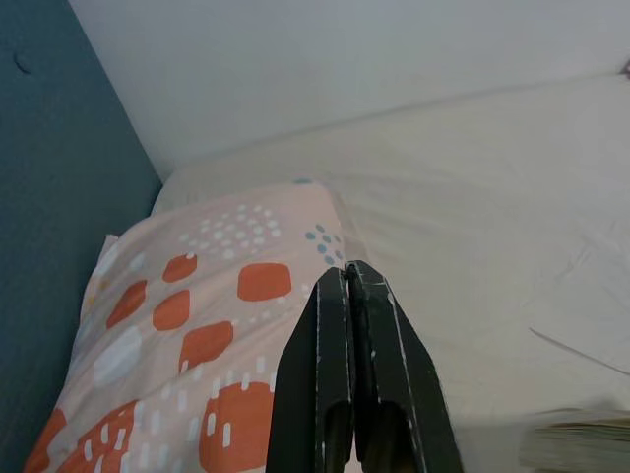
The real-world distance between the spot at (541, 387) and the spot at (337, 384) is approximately 0.432 m.
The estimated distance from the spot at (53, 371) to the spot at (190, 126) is 0.545 m.
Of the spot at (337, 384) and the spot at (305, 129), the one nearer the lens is the spot at (337, 384).
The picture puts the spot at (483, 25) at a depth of 0.803 m.
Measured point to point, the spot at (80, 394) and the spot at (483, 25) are 0.896 m apart.
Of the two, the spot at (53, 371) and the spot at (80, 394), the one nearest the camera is the spot at (80, 394).
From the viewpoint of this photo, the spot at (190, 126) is 0.845 m away.
